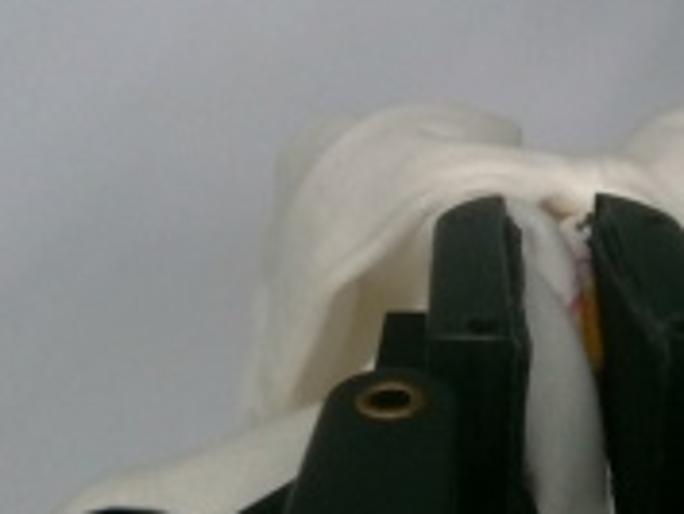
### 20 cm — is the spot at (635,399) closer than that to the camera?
yes

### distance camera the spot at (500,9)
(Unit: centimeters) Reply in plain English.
It's about 36.2 cm away.

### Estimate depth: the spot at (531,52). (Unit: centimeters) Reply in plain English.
Its depth is about 35.5 cm.

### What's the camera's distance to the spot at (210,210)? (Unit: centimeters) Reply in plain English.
It's about 33.2 cm away.

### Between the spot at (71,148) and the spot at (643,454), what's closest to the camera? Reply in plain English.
The spot at (643,454) is nearer.

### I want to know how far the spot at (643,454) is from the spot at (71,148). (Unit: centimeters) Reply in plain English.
approx 30.0 cm

